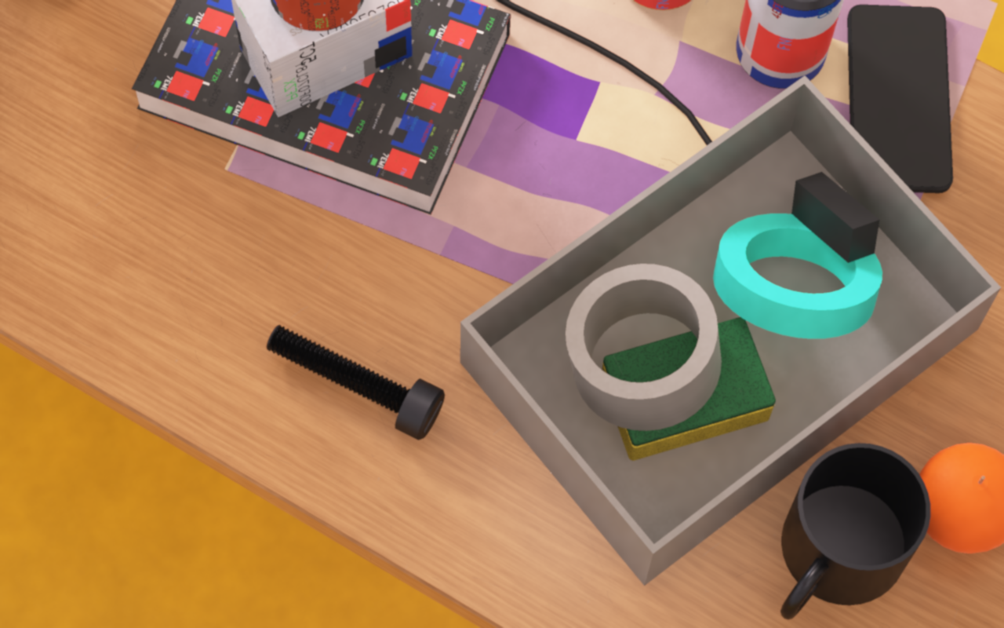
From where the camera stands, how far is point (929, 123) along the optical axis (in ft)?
5.545

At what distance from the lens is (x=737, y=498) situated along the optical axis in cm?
153.8

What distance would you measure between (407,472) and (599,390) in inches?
6.06

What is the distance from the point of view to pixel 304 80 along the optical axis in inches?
64.09

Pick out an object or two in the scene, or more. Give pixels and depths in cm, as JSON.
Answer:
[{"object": "phone", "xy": [902, 90], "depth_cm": 170.0}]

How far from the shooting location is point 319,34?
5.215 ft

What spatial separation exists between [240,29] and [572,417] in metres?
0.353

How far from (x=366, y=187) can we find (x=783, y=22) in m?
0.313

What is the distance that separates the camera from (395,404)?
1586 mm

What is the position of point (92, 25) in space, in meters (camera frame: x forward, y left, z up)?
(1.718, 0.298, 0.210)

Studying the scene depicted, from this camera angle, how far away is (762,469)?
4.982 feet

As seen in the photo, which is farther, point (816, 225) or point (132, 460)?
point (132, 460)

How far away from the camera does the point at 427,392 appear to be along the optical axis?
5.174 ft

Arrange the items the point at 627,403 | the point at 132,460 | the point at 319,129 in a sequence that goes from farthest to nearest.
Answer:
the point at 132,460
the point at 319,129
the point at 627,403

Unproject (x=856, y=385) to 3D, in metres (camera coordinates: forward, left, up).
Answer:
(1.619, -0.243, -0.049)

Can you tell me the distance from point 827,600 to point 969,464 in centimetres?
13.0

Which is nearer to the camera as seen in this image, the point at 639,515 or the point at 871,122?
the point at 639,515

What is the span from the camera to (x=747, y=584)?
1.568 meters
